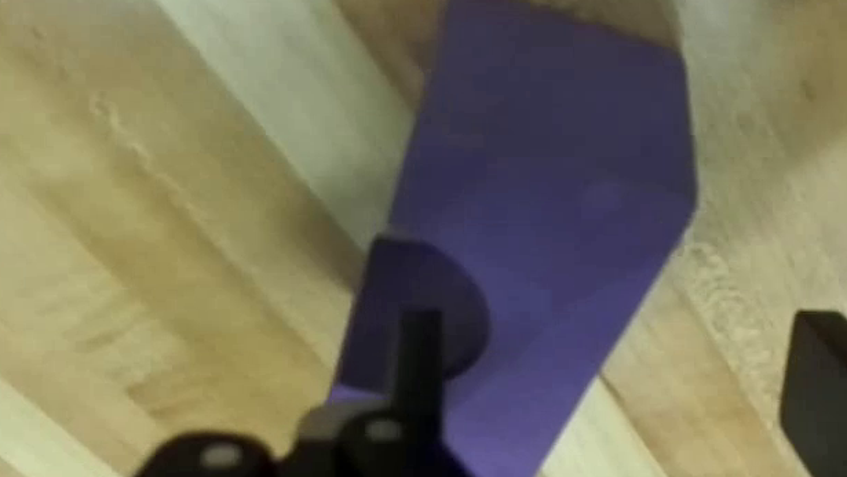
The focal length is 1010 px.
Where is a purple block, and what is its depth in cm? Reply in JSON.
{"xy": [559, 126], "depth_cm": 13.1}
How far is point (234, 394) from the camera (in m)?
0.235
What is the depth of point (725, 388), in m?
0.208
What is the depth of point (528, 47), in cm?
14.4
